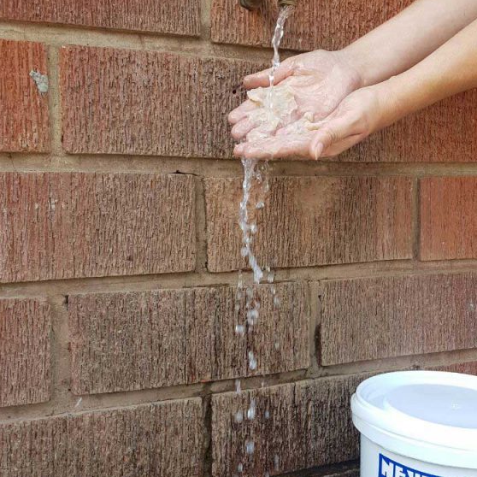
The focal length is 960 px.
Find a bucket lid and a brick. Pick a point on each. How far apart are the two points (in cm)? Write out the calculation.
Bucket lid: pixel (456, 418), depth ≈ 90.3 cm
Brick: pixel (182, 337), depth ≈ 97.7 cm
Difference in the image plane ≈ 27.6 cm
Depth difference = 97.7 − 90.3 = 7.4 cm
Distance = √(difference in the image plane² + depth difference²) = √(27.6² + 7.4²) = 28.6 cm
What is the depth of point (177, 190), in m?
0.96
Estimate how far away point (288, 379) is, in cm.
104.0
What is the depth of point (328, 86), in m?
0.92
